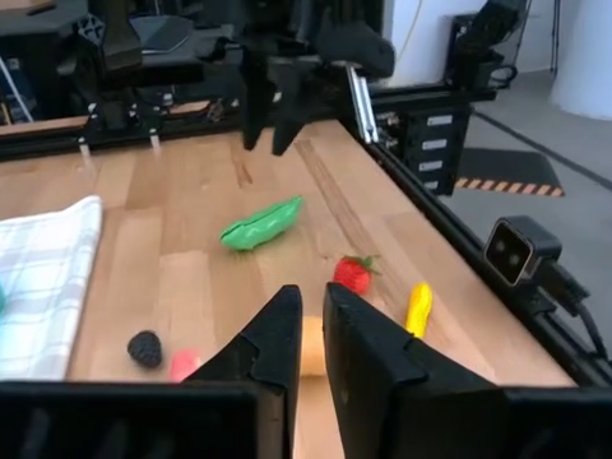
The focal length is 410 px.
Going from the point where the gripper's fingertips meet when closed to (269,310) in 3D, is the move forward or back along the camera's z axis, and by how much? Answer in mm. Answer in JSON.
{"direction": "back", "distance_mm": 22}

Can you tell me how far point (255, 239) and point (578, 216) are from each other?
6.745 ft

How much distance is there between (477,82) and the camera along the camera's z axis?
2.390 feet

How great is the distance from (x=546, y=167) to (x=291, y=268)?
8.107ft

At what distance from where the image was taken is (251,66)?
36.8 centimetres

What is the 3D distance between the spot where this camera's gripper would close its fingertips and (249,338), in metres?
0.038

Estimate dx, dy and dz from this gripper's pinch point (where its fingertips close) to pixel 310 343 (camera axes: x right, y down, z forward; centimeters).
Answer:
(0.1, 5.6, 16.4)

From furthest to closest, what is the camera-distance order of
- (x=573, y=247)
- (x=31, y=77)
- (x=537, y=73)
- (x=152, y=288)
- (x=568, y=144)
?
1. (x=537, y=73)
2. (x=568, y=144)
3. (x=573, y=247)
4. (x=31, y=77)
5. (x=152, y=288)

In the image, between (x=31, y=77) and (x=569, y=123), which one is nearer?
(x=31, y=77)

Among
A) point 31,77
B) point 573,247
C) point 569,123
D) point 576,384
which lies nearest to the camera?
point 576,384

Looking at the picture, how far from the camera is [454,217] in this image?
449mm

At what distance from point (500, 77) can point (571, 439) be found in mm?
859

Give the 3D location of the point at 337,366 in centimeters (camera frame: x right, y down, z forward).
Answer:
(0.6, 2.9, 8.8)

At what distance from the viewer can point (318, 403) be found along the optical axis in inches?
10.69

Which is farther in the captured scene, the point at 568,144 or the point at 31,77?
the point at 568,144

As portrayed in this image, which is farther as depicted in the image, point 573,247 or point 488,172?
point 488,172

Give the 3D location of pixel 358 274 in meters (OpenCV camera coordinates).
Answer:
(0.042, 0.037, 0.340)

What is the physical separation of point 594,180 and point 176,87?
2276mm

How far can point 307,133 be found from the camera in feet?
2.164

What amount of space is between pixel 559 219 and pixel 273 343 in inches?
87.19

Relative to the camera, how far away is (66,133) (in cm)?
63.5

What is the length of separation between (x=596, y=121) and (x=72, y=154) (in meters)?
3.411

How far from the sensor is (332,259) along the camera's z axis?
0.396 meters

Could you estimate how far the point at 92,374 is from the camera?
286 millimetres

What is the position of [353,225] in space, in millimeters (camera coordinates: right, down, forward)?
(50, -5, 446)

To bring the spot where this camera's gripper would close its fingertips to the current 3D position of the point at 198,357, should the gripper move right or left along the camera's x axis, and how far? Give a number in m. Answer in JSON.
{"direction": "left", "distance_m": 0.075}

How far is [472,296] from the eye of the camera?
35.5cm
